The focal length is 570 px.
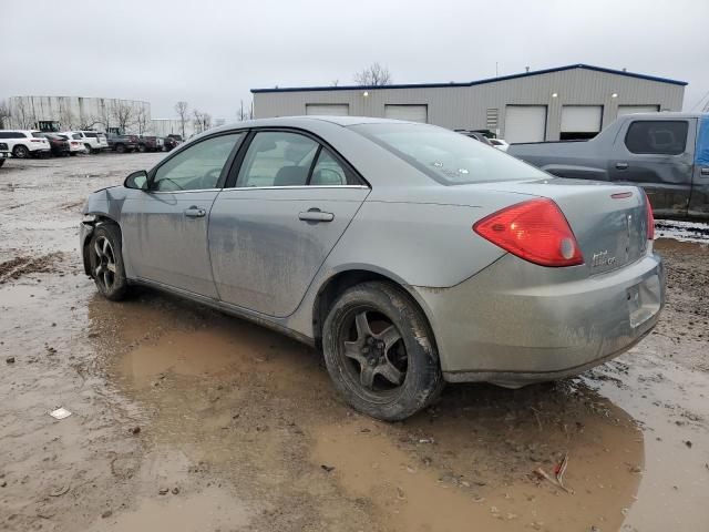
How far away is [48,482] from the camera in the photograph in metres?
2.48

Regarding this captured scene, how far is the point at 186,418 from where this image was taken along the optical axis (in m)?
3.03

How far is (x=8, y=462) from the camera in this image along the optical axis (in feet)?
8.61

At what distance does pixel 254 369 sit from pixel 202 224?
39.6 inches

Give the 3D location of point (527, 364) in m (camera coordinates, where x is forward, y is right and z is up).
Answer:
(2.44, 0.74, -0.42)

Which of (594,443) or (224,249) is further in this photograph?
(224,249)

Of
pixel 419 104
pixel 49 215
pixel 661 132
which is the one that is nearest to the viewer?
pixel 661 132

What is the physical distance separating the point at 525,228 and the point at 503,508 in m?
1.15

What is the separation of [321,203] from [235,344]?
4.98ft

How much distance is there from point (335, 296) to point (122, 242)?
2334mm

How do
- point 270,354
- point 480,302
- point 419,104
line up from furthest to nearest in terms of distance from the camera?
point 419,104 → point 270,354 → point 480,302

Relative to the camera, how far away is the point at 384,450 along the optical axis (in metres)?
2.72

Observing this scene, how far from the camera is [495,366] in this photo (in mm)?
2504

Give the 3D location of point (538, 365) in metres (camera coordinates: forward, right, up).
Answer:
(2.43, 0.78, -0.42)

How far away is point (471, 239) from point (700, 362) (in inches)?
92.2

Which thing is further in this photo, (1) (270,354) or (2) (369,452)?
(1) (270,354)

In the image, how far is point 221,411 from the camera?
10.2 ft

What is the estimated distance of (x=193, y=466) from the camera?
2602 mm

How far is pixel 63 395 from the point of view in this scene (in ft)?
10.8

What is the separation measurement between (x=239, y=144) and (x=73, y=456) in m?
2.08

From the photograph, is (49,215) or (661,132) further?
(49,215)

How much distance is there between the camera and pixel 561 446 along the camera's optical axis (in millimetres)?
2768

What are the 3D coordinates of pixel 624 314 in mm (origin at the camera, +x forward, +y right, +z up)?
(2561, 1209, -216)
